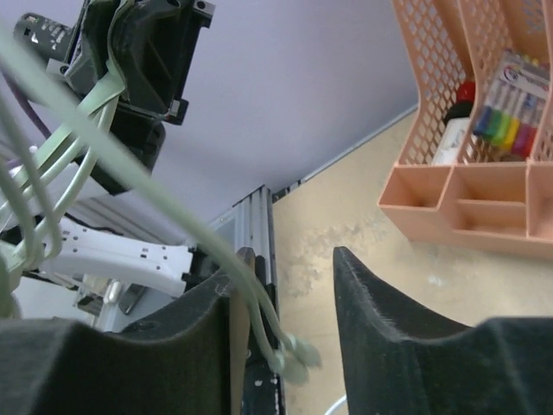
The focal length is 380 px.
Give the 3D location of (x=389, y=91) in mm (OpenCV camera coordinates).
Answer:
(214, -220, 702)

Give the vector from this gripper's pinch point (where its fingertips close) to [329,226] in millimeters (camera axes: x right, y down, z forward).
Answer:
(85, 16, 495)

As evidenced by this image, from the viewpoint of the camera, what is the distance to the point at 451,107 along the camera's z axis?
55.5 centimetres

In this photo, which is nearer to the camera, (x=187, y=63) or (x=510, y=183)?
(x=187, y=63)

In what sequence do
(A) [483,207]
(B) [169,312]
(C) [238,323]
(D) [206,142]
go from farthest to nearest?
(D) [206,142] > (A) [483,207] > (C) [238,323] > (B) [169,312]

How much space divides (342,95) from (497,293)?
45.0 cm

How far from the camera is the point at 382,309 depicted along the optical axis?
0.267 ft

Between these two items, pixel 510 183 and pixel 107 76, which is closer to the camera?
pixel 107 76

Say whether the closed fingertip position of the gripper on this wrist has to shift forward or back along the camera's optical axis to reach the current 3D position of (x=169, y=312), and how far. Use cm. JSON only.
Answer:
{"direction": "back", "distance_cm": 6.5}

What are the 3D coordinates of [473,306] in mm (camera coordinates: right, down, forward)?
(223, 112, 410)

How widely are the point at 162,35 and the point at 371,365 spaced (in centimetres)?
24.8

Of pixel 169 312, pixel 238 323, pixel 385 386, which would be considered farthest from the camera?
pixel 238 323

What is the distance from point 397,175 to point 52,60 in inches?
15.40

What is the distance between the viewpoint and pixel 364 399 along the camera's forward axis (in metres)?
0.080

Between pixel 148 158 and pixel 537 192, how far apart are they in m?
0.398

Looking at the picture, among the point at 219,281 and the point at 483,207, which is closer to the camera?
the point at 219,281

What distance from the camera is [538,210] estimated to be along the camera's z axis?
1.246 ft

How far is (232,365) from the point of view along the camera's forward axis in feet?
0.312

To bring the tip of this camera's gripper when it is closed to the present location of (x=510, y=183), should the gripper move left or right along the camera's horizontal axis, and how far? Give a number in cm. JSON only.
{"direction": "right", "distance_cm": 24.7}

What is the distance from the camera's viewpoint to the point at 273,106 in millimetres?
719

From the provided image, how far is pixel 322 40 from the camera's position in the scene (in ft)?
2.092

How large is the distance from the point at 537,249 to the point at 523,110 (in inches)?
7.19

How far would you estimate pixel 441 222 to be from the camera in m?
0.428

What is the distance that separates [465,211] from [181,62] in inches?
13.61

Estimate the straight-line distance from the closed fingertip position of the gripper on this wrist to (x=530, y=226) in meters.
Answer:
0.339

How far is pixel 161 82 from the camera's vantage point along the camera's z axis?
24.9 cm

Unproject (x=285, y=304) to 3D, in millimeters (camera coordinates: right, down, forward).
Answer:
(15, 158, 609)
